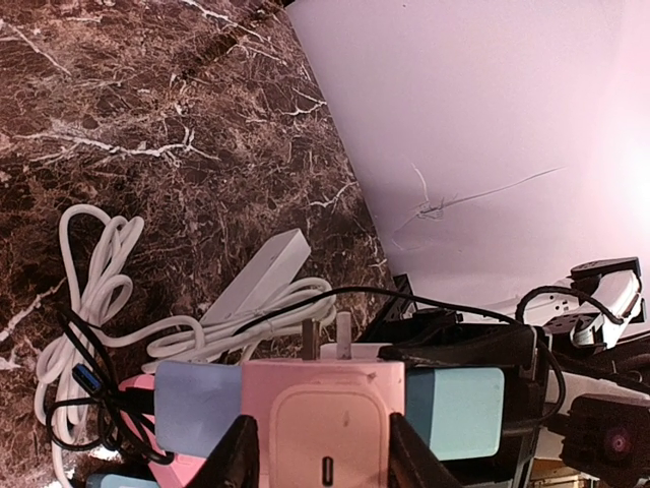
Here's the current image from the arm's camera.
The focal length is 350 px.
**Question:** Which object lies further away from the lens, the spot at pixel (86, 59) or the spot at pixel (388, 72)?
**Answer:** The spot at pixel (388, 72).

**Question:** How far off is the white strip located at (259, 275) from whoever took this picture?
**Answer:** About 33.5 cm.

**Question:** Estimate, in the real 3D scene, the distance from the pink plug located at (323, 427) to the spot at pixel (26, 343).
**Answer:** About 23.0 cm.

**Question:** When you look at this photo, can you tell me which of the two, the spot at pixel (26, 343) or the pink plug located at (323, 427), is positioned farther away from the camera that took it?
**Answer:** The spot at pixel (26, 343).

